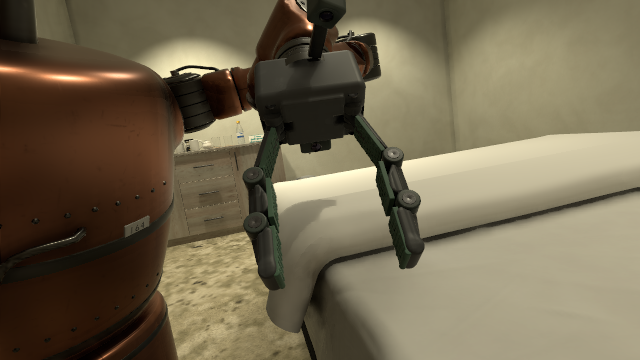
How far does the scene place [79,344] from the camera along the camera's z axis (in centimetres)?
47.3

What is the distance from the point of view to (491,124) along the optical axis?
3.16 m

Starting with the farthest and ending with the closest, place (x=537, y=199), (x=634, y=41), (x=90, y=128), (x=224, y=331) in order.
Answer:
(x=634, y=41) → (x=224, y=331) → (x=537, y=199) → (x=90, y=128)

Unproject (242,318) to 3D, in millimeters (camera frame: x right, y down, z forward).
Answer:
(-355, 634, 1407)

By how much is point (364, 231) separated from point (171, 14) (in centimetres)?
319.5

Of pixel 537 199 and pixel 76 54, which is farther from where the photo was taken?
pixel 537 199

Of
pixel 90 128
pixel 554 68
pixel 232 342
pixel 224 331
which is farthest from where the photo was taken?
pixel 554 68

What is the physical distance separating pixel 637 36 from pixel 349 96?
2.71 metres

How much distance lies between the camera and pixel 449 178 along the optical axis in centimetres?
87.5

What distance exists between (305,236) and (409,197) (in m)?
0.39

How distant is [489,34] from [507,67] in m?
0.40

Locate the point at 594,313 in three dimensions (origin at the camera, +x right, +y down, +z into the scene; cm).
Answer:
(29.6, 14.4, 33.1)

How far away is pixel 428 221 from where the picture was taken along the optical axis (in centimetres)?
58.8

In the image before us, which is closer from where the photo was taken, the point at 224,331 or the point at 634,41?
the point at 224,331

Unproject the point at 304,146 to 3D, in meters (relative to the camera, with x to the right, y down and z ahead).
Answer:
(-0.016, -0.034, 0.309)

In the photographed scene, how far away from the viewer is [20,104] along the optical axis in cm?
32.3

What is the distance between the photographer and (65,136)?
357 mm

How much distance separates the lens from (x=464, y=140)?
3.59m

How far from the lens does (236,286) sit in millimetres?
1743

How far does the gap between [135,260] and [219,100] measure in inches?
12.79

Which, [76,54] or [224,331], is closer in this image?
[76,54]

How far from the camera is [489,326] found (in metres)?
0.34

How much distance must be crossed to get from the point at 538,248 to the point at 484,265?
4.38 inches
